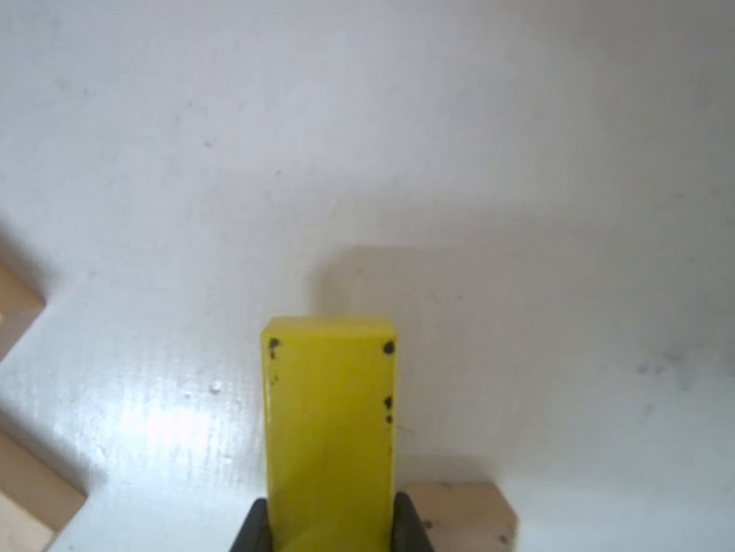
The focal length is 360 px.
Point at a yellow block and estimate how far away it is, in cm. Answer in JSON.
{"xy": [330, 360], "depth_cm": 7.4}
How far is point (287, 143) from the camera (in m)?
0.094
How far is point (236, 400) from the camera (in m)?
0.107
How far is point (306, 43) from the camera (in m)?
0.090
